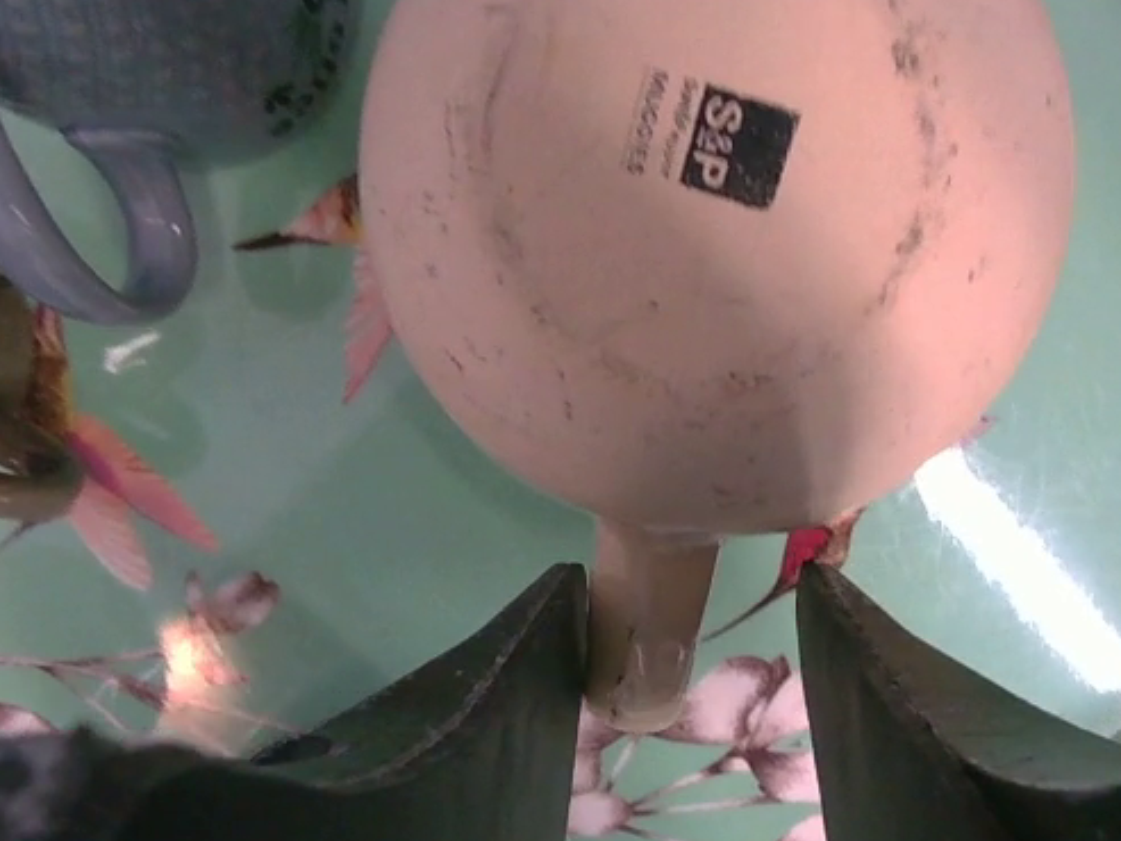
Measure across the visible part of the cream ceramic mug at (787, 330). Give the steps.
True size ≈ 8.7 cm
Edges: (396, 330), (1035, 330)
Size in the image = 1035 − 396 = 639 px
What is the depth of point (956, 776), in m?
0.063
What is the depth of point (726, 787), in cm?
20.6
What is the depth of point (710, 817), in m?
0.207
